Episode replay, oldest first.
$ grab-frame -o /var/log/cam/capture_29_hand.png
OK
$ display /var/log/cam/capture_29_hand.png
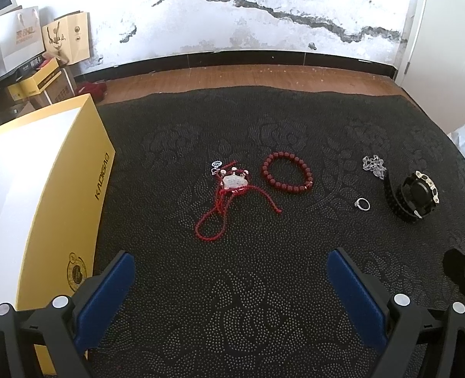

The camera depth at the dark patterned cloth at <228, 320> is 8 in.
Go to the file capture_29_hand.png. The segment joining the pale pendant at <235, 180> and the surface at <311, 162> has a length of 4 in.
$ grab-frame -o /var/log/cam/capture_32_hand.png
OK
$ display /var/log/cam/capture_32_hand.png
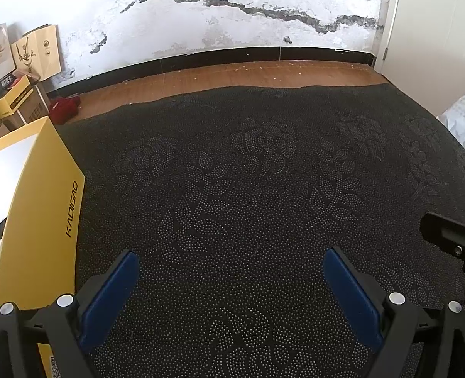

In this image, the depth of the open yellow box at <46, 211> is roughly 7 in.
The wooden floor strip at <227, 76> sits 51 in from the camera.
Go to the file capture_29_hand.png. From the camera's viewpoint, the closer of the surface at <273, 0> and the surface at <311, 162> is the surface at <311, 162>.
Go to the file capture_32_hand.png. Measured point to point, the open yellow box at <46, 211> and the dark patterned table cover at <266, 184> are 9 in apart.
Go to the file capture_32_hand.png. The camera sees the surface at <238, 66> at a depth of 54 in.
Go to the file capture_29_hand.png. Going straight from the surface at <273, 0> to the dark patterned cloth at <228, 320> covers 61 in.
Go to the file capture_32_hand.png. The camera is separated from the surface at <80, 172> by 10 in.
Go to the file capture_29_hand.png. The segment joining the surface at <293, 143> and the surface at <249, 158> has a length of 3 in.
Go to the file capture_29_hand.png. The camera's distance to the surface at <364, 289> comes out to 3 in.
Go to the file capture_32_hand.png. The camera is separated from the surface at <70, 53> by 42 in.
